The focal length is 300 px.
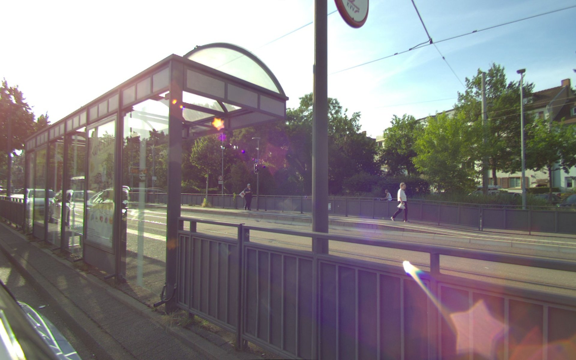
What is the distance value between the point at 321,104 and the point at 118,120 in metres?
3.19

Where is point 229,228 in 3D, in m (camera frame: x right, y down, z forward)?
(-2.21, 1.99, 12.31)

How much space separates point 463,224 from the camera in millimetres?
11552

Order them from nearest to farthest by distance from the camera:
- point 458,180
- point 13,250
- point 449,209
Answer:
point 13,250 → point 449,209 → point 458,180

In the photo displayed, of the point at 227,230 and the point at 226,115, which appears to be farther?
the point at 227,230

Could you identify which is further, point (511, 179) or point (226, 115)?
point (511, 179)

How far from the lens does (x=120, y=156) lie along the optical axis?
3.93 metres

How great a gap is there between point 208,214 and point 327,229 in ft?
27.9

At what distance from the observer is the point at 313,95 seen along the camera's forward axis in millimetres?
1893

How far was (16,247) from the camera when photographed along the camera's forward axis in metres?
6.74

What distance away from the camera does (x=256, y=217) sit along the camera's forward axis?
49.8 feet

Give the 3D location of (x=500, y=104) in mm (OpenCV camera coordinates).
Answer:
(24969, -8331, 34478)

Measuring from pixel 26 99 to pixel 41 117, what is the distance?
161 centimetres

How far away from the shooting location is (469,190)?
21.7 meters

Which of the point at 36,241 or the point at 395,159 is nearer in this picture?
the point at 36,241

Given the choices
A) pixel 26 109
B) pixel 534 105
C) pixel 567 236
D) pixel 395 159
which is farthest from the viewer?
pixel 534 105

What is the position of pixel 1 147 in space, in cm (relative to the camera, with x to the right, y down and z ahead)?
(-1313, -144, 1394)

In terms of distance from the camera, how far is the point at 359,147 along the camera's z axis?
3278 centimetres

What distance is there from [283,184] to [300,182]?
5.95 metres

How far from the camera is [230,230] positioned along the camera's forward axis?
11491mm

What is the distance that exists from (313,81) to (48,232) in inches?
289

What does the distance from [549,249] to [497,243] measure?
1.11 m

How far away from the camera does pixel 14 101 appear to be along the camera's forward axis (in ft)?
47.0
